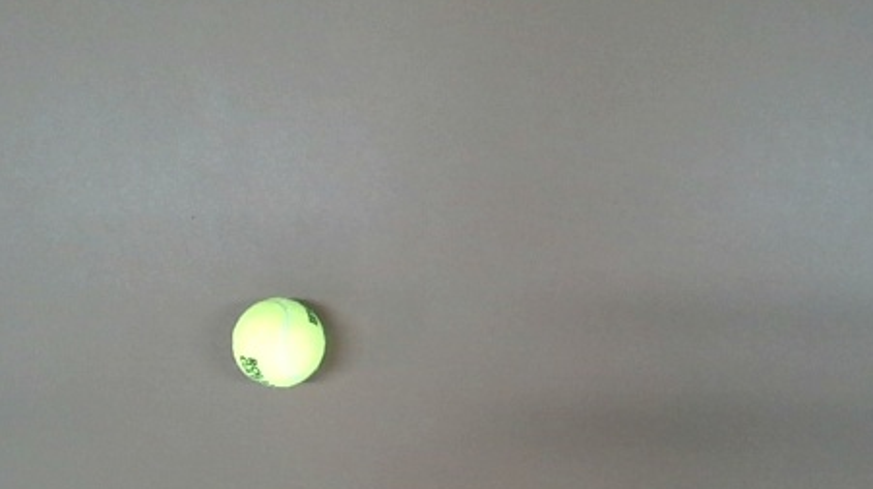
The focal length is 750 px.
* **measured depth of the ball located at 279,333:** 22 inches
